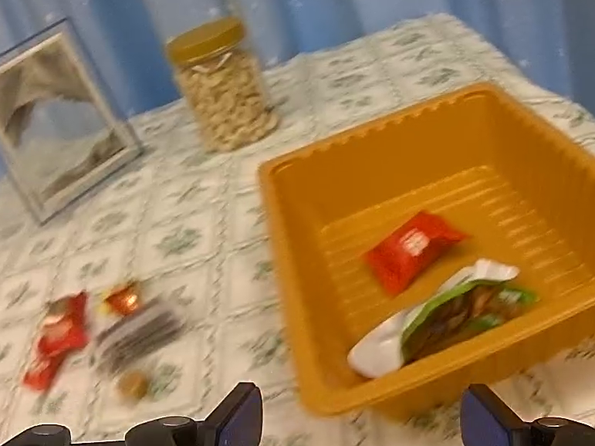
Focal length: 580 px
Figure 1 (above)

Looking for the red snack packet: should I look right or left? right
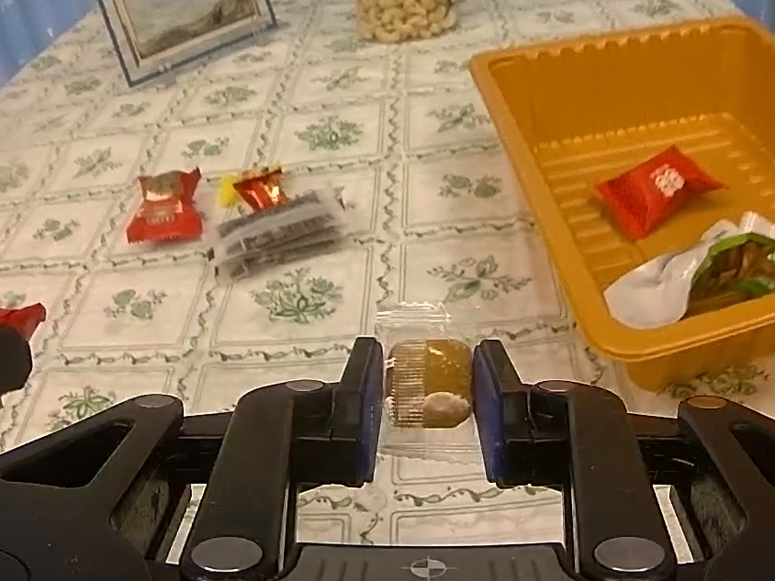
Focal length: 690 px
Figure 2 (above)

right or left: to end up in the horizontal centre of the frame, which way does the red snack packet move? left
